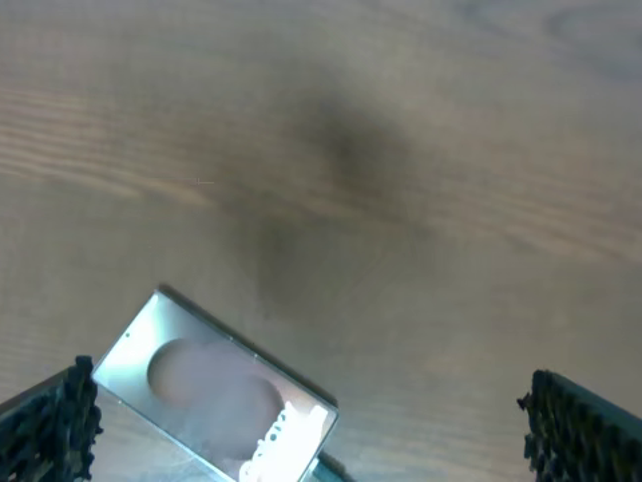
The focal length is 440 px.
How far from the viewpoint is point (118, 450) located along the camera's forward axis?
11.66 inches

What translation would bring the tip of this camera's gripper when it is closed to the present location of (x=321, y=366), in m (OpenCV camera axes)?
(0.001, 0.059, 0.229)

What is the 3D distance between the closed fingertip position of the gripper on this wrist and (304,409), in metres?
0.227

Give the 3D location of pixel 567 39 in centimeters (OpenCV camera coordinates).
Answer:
(25.1, -20.5, 43.6)

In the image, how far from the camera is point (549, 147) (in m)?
0.398

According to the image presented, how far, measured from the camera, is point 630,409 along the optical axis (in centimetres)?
33.8

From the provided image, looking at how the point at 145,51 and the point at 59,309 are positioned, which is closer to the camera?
the point at 59,309

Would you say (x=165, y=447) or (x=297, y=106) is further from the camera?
(x=297, y=106)

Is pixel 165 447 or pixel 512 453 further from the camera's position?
pixel 512 453

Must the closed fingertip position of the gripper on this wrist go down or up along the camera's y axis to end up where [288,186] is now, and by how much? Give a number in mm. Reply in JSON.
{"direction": "up", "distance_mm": 79}

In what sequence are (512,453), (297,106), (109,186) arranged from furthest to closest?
(297,106), (109,186), (512,453)

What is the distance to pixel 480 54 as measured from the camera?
0.420m

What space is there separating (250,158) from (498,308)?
237mm

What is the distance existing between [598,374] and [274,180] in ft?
0.998

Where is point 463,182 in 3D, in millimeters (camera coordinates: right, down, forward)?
(124, -51, 379)

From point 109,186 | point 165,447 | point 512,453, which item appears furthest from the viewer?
point 109,186

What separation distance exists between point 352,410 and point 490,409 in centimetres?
10.6

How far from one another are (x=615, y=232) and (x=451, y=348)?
0.189 meters

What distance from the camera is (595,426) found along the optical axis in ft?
0.240

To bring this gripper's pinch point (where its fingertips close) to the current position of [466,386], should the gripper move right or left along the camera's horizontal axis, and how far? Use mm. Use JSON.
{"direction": "right", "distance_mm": 111}

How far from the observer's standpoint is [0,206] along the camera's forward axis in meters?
0.333

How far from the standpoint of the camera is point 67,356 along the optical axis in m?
0.309

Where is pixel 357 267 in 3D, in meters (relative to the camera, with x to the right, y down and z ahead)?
(0.029, 0.021, 0.348)

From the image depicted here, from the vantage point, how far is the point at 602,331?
35.3 cm

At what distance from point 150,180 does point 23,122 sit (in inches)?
4.59

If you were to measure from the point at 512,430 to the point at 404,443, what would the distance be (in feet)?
0.278

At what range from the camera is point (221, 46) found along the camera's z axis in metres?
0.393
